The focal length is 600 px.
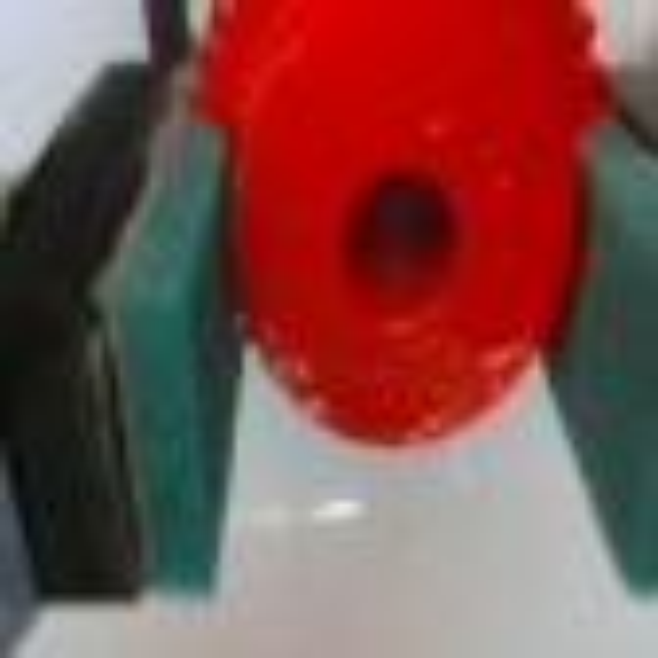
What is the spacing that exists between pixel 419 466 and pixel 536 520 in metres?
0.083

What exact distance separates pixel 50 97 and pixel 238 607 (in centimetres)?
31.0

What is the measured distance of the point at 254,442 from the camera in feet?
1.005

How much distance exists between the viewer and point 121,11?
0.271 meters

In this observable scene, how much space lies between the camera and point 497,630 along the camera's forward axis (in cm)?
35.1

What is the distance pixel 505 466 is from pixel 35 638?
0.332 meters

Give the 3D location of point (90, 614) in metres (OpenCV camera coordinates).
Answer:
(-0.159, 0.188, 0.353)

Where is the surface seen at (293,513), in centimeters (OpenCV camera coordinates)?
(-2.1, 10.2, 32.1)

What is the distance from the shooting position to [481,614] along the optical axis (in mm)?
347

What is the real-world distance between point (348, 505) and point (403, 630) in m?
0.102

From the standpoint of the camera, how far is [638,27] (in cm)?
26.7

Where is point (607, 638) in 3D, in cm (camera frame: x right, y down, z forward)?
(18.6, 20.9, 35.6)

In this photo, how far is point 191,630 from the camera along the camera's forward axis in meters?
0.351

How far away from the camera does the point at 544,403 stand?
0.304 meters

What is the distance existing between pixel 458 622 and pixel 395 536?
83mm

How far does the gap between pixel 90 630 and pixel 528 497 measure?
295mm

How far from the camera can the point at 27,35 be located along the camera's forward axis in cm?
27.1

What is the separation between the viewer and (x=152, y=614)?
0.352 meters
